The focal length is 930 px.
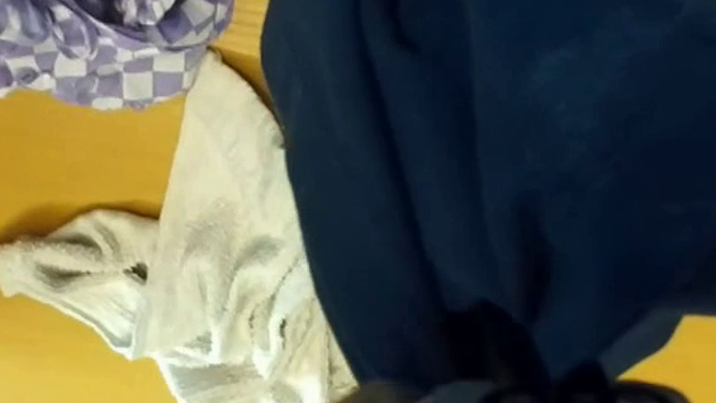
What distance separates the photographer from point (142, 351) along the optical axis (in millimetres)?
586

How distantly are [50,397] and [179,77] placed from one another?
0.35m

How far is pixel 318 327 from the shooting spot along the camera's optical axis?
58.2 centimetres

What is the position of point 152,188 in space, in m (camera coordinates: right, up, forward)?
(-0.122, 0.007, 0.556)

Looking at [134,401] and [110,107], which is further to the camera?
[134,401]

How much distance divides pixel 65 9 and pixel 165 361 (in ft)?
0.87

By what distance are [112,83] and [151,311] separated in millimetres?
171

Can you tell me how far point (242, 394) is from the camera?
2.051ft

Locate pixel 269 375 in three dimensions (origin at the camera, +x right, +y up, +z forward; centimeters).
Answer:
(-5.8, -11.4, 59.9)

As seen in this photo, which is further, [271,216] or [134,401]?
[134,401]

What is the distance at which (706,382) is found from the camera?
574 mm

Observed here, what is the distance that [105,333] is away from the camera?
0.60 metres

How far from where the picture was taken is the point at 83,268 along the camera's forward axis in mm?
582

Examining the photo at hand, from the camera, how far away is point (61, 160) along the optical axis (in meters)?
0.56

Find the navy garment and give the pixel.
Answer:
(573, 96)

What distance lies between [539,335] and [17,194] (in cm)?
49.7

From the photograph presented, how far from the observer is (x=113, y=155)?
547 millimetres
